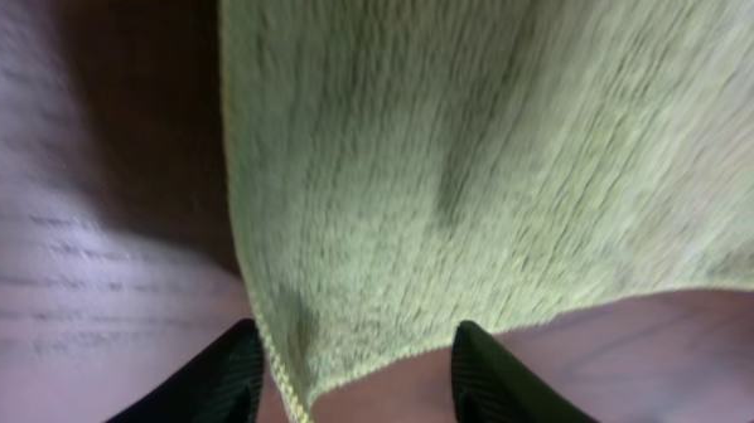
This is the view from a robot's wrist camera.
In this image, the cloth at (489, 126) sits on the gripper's right.
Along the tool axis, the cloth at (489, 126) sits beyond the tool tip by 2.8 centimeters.
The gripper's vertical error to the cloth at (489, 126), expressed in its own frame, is 4.4 centimeters up.
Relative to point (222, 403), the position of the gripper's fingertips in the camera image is higher.
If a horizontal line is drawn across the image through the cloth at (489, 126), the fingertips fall below it.
